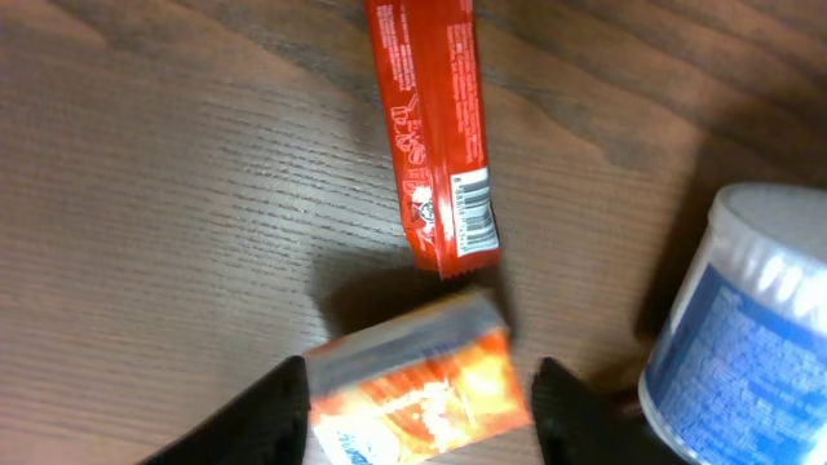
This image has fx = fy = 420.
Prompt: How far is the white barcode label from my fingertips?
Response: 6.4 centimeters

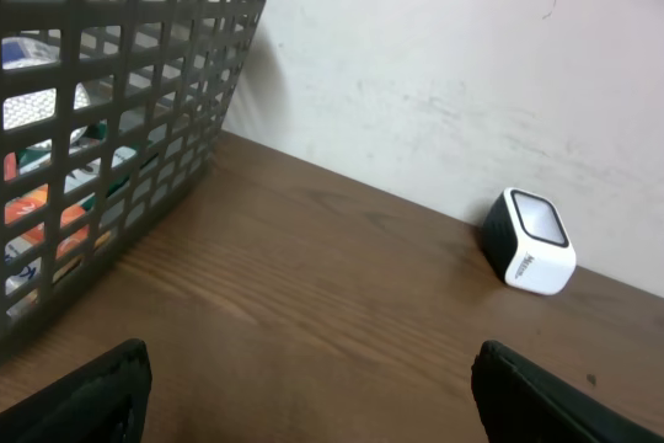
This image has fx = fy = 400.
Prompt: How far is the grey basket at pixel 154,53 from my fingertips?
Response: 19.9 centimeters

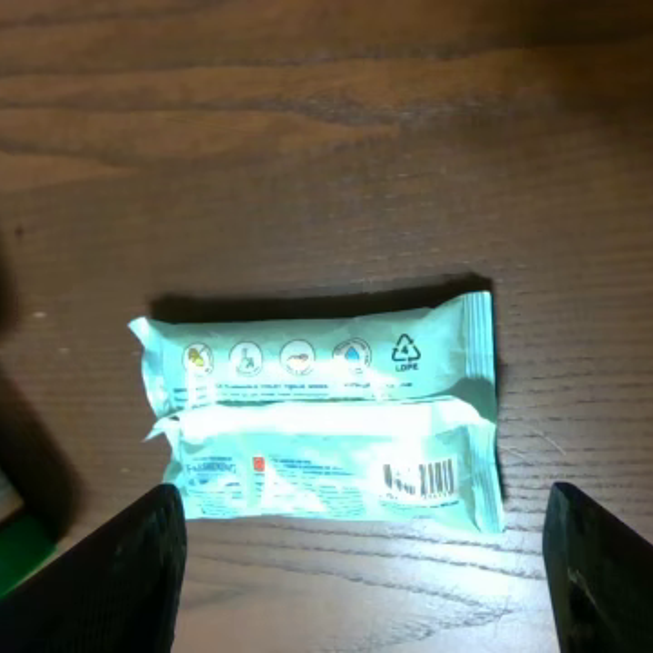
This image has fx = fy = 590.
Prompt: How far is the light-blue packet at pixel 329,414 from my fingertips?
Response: 10.9 centimeters

